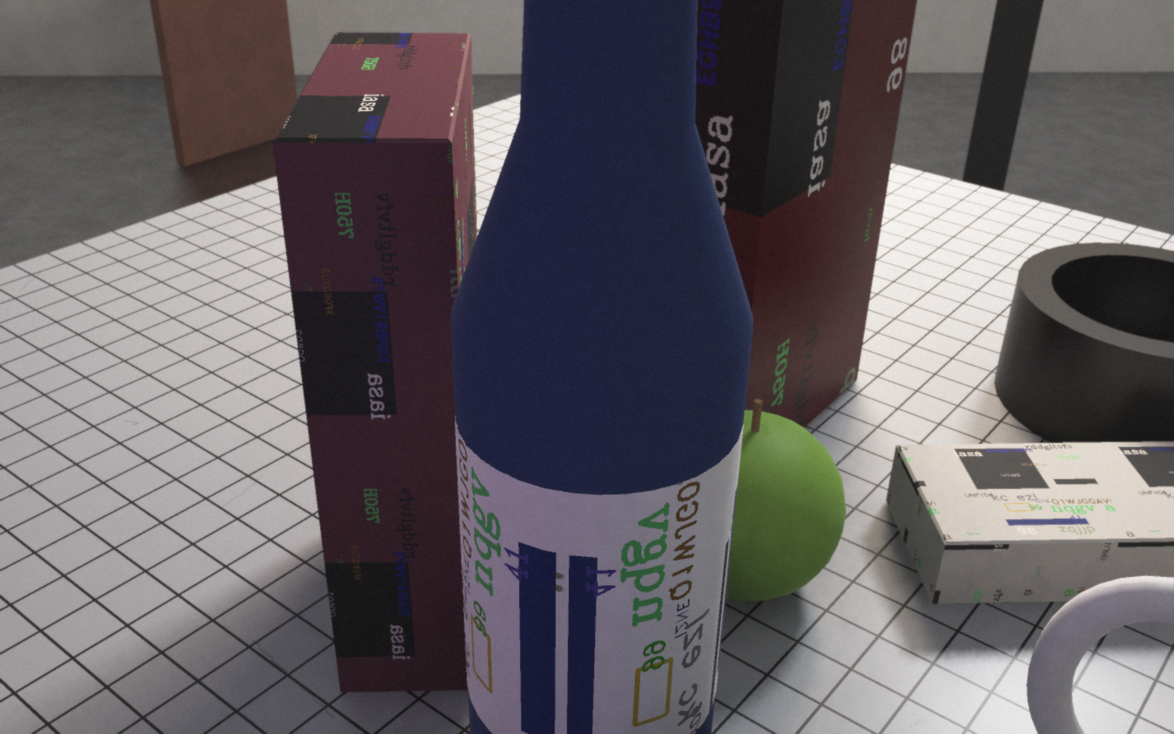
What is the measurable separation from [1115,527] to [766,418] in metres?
0.114

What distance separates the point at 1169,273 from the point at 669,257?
353mm

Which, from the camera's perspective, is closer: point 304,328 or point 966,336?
point 304,328

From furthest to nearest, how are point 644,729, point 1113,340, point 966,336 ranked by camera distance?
point 966,336 → point 1113,340 → point 644,729

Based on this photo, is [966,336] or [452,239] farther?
[966,336]

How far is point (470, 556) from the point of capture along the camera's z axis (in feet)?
0.800

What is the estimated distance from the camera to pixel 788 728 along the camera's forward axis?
0.318m

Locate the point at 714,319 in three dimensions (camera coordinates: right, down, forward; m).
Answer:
(0.023, -0.009, 0.211)

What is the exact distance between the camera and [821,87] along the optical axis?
362 millimetres

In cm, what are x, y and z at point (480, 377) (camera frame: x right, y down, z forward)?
(-2.0, 0.2, 21.6)

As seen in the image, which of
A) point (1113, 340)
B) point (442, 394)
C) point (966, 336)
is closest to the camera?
point (442, 394)

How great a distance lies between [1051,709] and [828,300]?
188mm

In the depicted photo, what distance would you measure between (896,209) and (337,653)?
43.5cm

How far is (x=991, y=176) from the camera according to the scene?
2523 millimetres

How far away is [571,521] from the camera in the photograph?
220mm

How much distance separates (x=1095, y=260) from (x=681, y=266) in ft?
1.099

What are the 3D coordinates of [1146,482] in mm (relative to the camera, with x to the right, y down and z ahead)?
(183, 38, 378)

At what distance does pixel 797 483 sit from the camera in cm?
33.3

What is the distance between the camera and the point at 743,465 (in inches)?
13.16

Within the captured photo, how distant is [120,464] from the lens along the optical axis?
419mm

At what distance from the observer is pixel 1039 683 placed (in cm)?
26.7

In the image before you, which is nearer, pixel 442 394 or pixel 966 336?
pixel 442 394

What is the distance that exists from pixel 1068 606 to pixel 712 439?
10.0 centimetres
